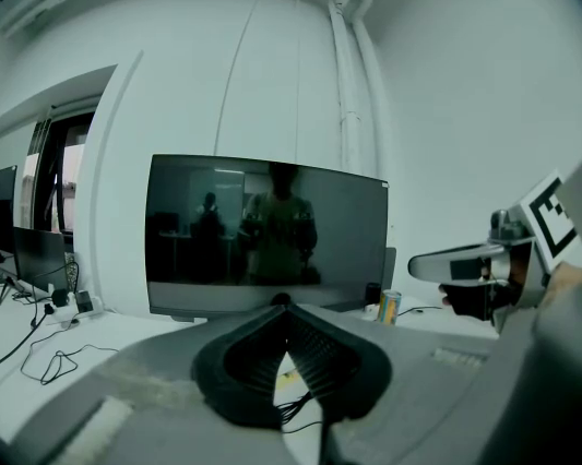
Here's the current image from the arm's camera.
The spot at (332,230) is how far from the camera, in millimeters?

About 390 millimeters

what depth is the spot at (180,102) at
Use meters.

About 0.428 meters

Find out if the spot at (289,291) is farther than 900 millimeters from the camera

Nope

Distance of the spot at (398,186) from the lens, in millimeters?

About 640 millimeters

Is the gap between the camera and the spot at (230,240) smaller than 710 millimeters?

Yep

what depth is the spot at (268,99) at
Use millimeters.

About 530 millimeters

